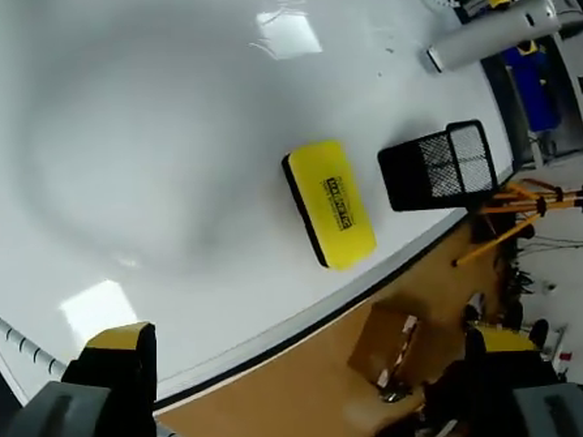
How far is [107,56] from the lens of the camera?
17.4 cm

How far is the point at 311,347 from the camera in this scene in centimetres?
110.8

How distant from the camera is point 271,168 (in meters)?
0.235

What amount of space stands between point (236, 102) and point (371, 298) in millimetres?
1203

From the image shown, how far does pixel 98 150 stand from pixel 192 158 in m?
0.082

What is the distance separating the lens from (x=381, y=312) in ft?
3.837

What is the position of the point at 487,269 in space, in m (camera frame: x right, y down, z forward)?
(1.501, 0.409, 1.711)

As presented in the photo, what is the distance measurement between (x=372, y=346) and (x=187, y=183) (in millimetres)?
1175

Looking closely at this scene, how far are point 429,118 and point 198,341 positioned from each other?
378 millimetres

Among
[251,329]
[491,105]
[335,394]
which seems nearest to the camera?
[251,329]

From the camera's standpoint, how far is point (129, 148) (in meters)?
0.187

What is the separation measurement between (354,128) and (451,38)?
7.61 inches

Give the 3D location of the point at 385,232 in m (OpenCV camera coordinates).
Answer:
(0.101, 0.016, 0.284)

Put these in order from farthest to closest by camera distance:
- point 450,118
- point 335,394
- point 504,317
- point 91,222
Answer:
point 504,317, point 335,394, point 450,118, point 91,222

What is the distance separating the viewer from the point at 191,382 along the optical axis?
0.198 metres

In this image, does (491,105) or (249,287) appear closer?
(249,287)

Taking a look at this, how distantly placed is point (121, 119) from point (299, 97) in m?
0.164

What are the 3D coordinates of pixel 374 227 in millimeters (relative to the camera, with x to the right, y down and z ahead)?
(87, 10, 278)

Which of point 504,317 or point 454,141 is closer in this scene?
point 454,141

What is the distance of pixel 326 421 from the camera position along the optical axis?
1126 mm

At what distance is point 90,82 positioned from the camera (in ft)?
0.556

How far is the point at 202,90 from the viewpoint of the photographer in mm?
211
